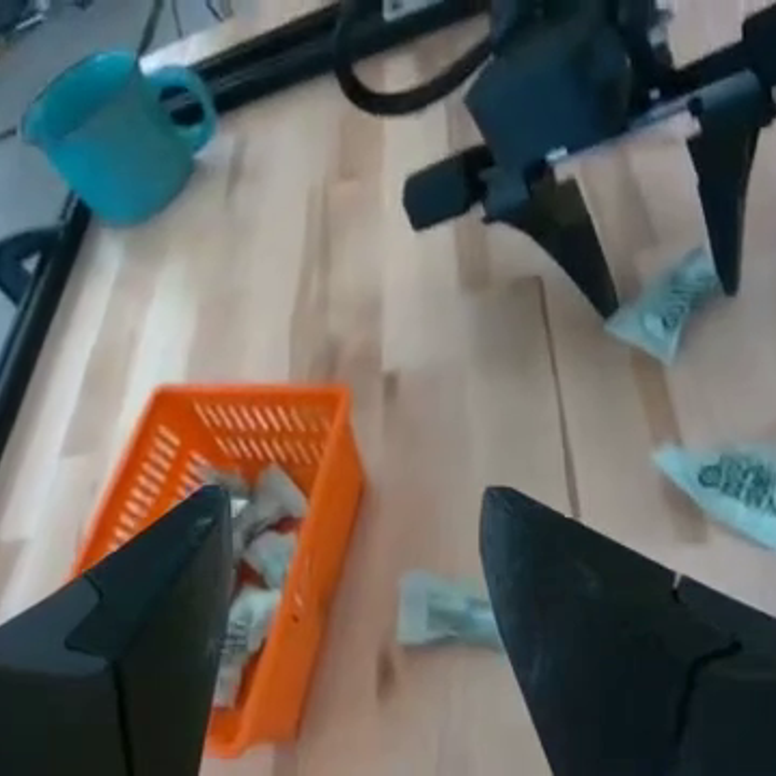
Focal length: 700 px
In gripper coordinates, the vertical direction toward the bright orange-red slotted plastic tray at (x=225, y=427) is down.
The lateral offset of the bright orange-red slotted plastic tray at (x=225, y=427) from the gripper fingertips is 46 mm left.
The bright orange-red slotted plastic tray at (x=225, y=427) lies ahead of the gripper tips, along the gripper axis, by 230 mm.
